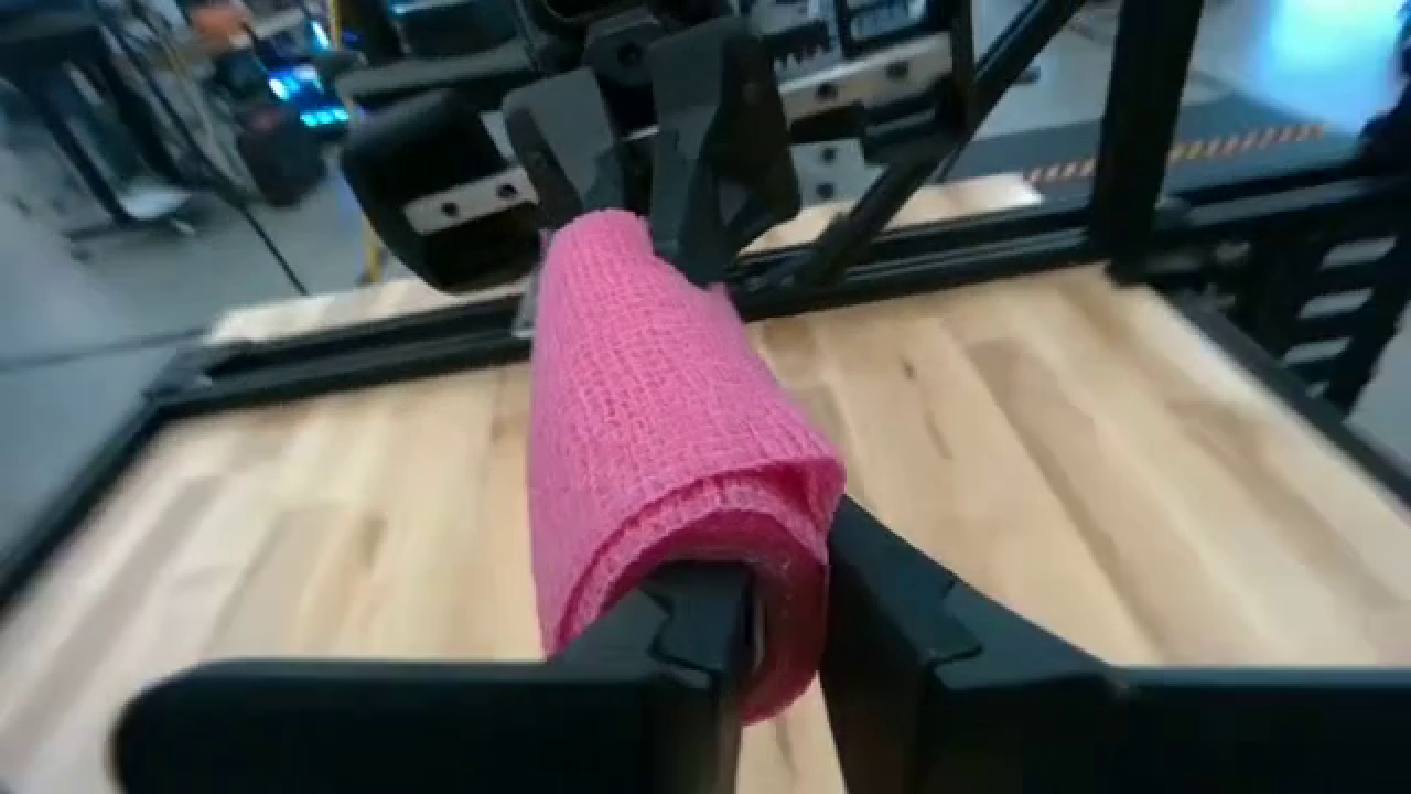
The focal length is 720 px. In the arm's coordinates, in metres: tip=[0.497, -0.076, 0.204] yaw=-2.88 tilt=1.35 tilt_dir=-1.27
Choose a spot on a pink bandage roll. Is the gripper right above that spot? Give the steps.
Pink bandage roll: pixel (684, 464)
Spot straight below the gripper: (777, 528)
Offset right in the picture ≈ -0.009 m
Offset up in the picture ≈ -0.016 m, after correcting for the viewing angle (in raw pixels, the point is above the landing spot)
Picture right, in the arm's axes = (cos(yaw), sin(yaw)) = (cos(-2.88), sin(-2.88)) = (-0.966, -0.259)
Picture up, in the arm's axes = (-sin(yaw), cos(yaw)) = (0.259, -0.966)
Move = offset right × picture right + offset up × picture up = -0.009 × (-0.966, -0.259) + (-0.016) × (0.259, -0.966) = (0.005, 0.018) m
Goal = tip + move = (0.497, -0.076) + (0.005, 0.018) = (0.502, -0.058) m
Distance to move = √(0.005² + 0.018²) = 0.019 m
Lined up (within 0.02 m)? 0.019 < 0.02, so yes
